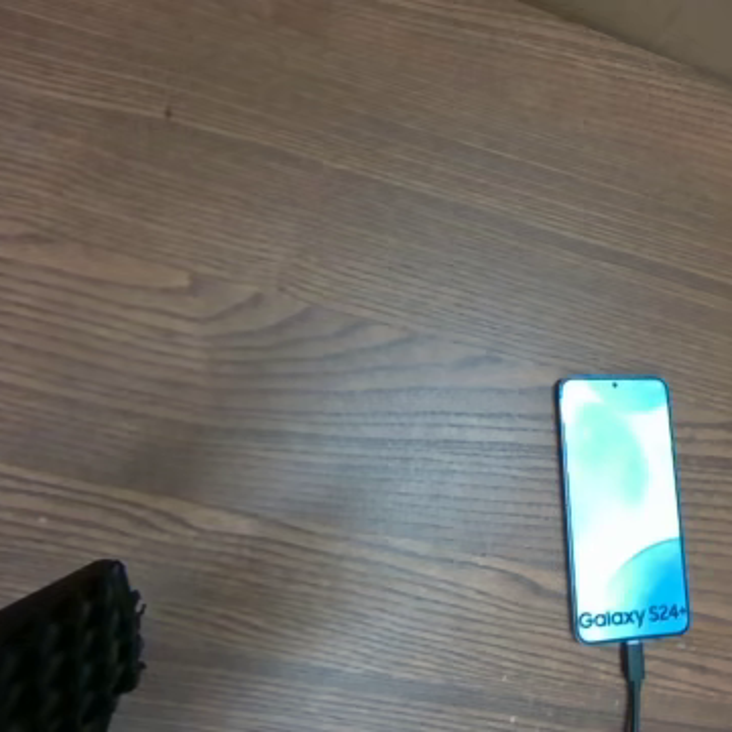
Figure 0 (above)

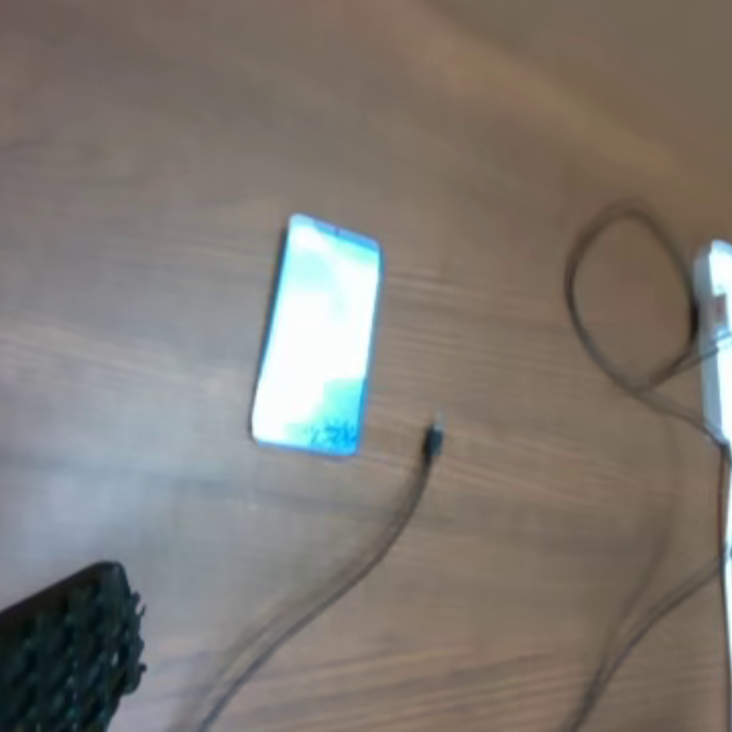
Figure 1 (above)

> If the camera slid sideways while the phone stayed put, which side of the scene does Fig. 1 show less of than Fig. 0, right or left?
left
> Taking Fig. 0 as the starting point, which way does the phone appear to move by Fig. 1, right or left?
left
